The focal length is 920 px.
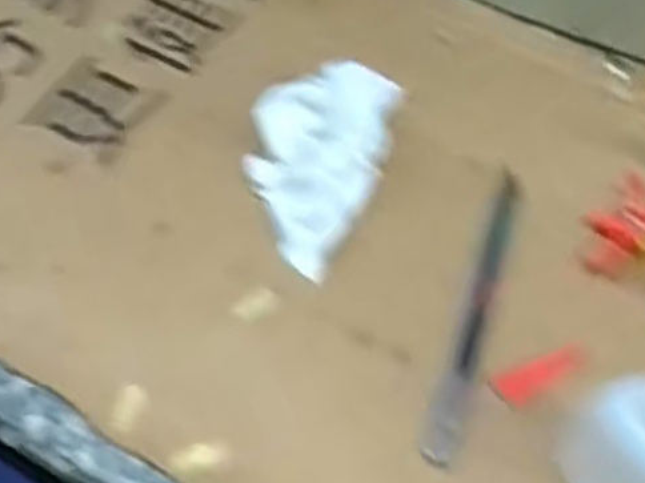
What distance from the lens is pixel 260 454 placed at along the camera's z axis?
0.347 meters

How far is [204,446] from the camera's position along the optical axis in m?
0.347

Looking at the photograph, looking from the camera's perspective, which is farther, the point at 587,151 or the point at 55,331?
the point at 587,151

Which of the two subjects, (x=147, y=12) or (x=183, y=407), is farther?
(x=147, y=12)

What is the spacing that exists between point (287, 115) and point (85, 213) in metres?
0.097

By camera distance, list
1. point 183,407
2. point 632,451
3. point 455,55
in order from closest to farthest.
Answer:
point 632,451 → point 183,407 → point 455,55

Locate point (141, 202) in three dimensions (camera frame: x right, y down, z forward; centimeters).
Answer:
(-7.9, -1.7, 40.4)

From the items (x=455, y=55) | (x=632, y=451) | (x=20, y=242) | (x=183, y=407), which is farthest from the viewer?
(x=455, y=55)

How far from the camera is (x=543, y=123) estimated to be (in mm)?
422

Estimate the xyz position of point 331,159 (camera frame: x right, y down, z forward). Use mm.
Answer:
(4, -36, 398)

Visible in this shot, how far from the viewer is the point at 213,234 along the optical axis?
39.7 cm

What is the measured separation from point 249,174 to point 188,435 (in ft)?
0.383

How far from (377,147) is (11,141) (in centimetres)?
16.8

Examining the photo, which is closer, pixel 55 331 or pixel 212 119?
pixel 55 331

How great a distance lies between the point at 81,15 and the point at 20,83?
51 millimetres

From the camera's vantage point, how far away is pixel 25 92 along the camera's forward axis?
438mm

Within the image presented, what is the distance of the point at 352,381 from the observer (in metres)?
0.361

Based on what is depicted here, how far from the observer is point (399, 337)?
36.8cm

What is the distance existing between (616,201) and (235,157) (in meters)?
0.167

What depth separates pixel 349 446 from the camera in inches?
13.66

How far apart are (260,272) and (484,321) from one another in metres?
0.094

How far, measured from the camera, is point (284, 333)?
36.9 centimetres

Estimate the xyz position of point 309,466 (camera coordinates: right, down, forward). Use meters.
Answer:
(-0.005, 0.084, 0.344)
